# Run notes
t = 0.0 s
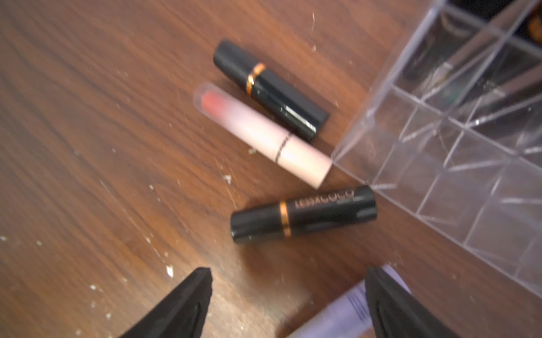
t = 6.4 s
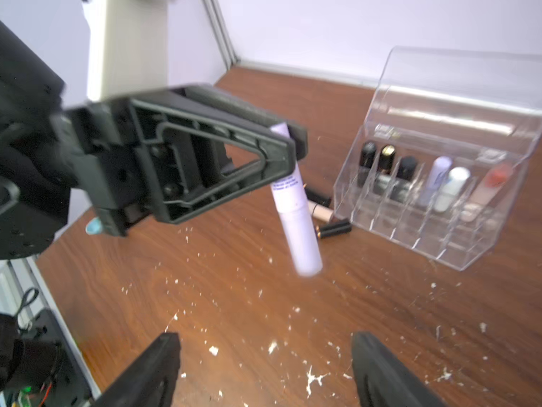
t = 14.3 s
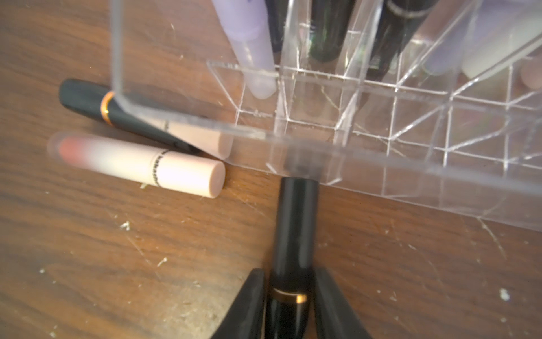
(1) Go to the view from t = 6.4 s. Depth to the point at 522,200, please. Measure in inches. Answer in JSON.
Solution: {"estimate_in": 14.7}
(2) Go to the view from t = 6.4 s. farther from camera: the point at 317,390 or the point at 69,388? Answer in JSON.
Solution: {"estimate": "point at 69,388"}
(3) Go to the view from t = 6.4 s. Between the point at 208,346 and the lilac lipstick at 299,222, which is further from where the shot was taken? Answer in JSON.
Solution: {"estimate": "point at 208,346"}
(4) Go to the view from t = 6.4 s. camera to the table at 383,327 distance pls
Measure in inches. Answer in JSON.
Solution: {"estimate_in": 12.4}
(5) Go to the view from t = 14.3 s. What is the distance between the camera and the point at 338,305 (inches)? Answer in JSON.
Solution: {"estimate_in": 2.7}
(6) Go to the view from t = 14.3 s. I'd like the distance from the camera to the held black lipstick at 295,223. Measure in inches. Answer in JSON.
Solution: {"estimate_in": 3.4}
